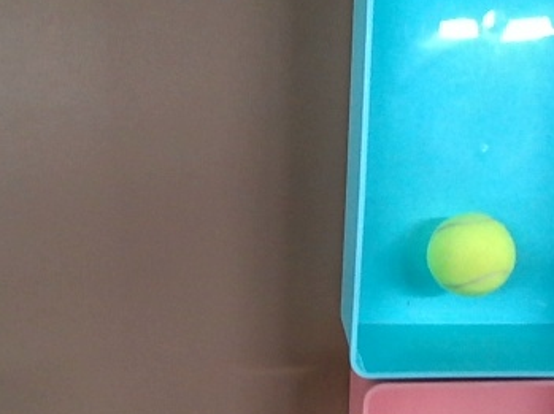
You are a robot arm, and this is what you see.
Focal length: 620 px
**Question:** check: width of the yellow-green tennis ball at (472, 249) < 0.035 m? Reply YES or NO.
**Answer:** NO

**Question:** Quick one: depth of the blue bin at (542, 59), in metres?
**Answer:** 0.491 m

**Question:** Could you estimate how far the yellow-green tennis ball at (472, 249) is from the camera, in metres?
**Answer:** 0.468 m

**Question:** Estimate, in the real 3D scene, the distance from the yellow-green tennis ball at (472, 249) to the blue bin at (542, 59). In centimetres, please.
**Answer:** 17.0 cm

